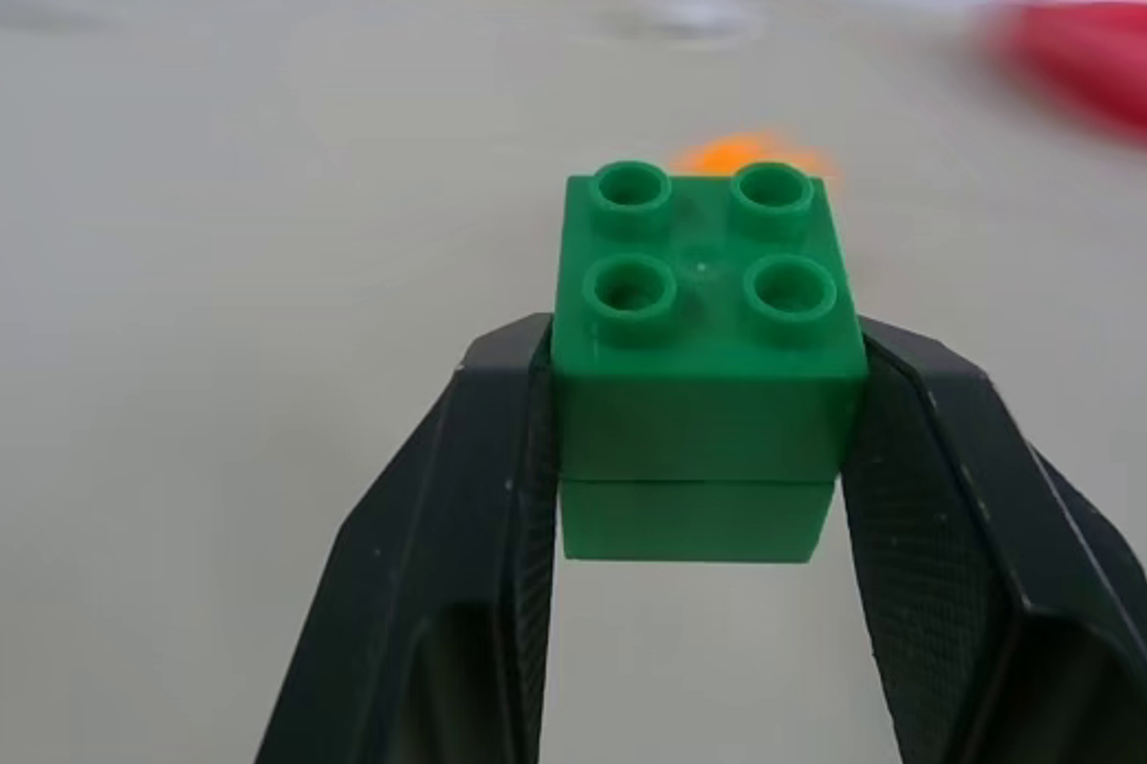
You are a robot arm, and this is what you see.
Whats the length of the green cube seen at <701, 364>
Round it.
0.05 m.
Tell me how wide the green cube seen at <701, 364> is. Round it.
0.03 m.
